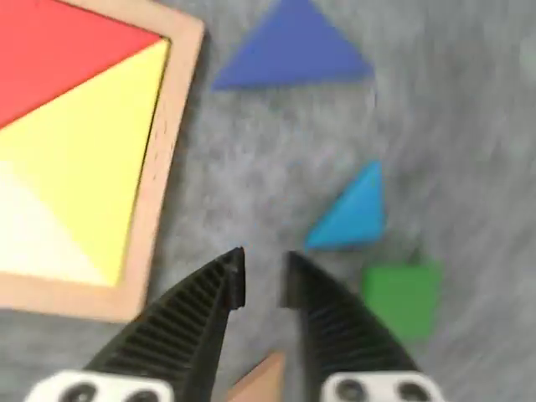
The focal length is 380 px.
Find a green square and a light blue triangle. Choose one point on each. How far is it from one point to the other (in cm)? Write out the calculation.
Green square: at (406, 300), depth: about 17.2 cm
Light blue triangle: at (352, 213), depth: about 16.0 cm
Difference across the image: about 4.8 cm
Depth difference = 17.2 - 16.0 = 1.2 cm
Total distance = sqrt(difference across the image^2 + depth difference^2) = sqrt(4.8^2 + 1.2^2) = 4.9 cm
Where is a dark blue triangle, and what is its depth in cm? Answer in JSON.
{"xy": [293, 50], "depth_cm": 14.1}
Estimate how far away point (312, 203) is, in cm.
16.4
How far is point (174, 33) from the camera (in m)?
0.13
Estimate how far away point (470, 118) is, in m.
0.17
